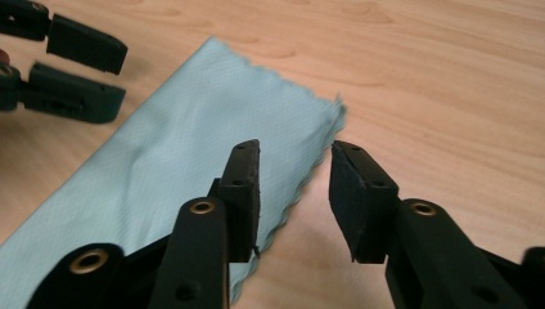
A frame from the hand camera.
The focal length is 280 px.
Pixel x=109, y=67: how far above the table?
Approx. 2.2 centimetres.
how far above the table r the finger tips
Approx. 3.7 centimetres.
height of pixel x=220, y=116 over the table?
Approx. 0.0 centimetres.
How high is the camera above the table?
Approx. 13.8 centimetres.
